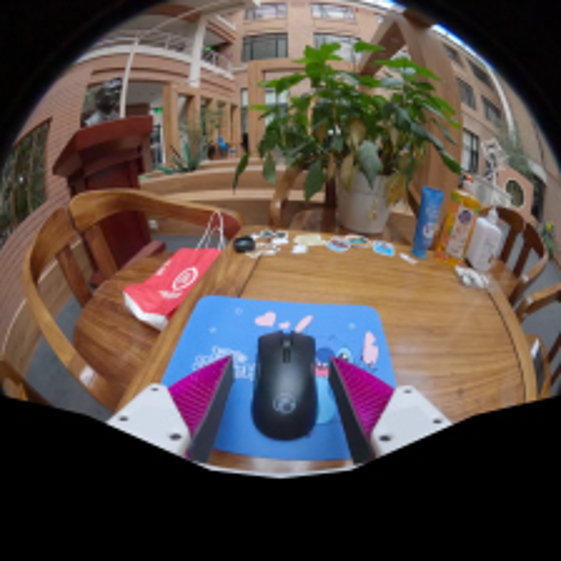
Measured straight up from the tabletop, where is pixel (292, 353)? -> About 35 millimeters.
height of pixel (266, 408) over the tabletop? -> About 31 millimeters.
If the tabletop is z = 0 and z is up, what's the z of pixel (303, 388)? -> About 34 millimeters.
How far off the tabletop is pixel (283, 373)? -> About 38 millimeters.
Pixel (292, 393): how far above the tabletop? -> About 36 millimeters.
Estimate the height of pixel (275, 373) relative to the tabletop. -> About 37 millimeters.
